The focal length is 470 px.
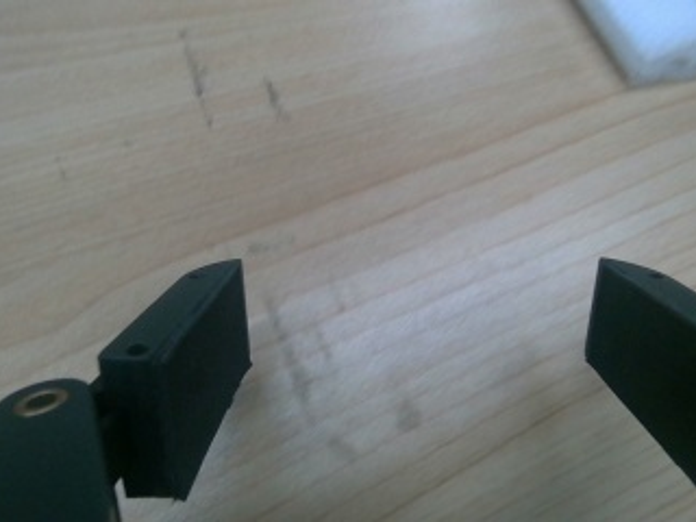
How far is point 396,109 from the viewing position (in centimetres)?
14.8

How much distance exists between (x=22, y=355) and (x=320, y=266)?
0.076 meters

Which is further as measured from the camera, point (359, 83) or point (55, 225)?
point (359, 83)

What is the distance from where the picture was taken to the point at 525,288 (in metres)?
0.125

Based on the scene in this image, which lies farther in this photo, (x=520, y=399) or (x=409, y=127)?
(x=409, y=127)

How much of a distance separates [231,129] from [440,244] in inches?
2.82

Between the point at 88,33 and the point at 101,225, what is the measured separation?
0.074 meters

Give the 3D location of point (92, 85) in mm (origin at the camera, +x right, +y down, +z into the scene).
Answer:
(-80, -55, 150)

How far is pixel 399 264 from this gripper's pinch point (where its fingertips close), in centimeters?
1.7

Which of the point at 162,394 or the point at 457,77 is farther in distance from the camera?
the point at 457,77

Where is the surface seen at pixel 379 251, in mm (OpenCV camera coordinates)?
(9, -3, 129)

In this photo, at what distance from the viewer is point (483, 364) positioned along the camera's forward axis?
0.383ft

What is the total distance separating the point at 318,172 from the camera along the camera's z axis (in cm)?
13.8

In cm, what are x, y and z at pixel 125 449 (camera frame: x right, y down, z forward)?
(-3.1, 2.6, 6.7)

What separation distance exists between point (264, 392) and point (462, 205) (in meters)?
0.074

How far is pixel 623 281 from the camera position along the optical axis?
0.082 metres

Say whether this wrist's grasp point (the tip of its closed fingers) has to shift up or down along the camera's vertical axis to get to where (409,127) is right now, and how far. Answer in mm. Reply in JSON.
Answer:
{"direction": "up", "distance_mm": 48}

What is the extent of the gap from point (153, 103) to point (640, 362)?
14.6 cm

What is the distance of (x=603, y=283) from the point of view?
8.8 centimetres

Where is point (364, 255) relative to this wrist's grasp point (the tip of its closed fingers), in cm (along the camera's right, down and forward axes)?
(-1.1, -0.8, 1.6)

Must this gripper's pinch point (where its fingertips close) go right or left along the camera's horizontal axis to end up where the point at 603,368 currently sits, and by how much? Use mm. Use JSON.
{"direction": "right", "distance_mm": 41}

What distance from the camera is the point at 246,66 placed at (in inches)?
6.05

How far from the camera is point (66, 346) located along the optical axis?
0.118m

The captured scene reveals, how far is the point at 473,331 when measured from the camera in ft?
0.393

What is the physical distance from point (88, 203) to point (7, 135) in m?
0.036

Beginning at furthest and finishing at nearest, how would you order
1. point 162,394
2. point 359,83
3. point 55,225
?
point 359,83 → point 55,225 → point 162,394

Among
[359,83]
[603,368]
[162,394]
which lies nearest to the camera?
[162,394]
